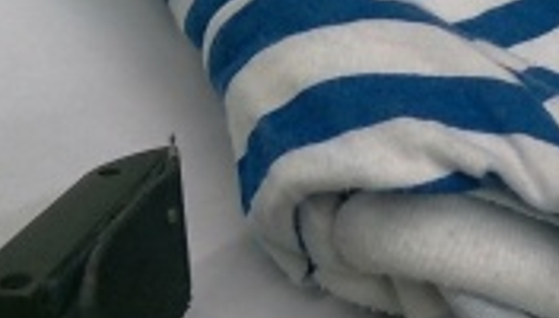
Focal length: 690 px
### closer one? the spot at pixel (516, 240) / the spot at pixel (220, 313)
spot at pixel (516, 240)

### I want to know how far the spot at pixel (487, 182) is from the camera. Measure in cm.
8.0

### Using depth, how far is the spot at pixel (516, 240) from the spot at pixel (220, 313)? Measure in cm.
4.7

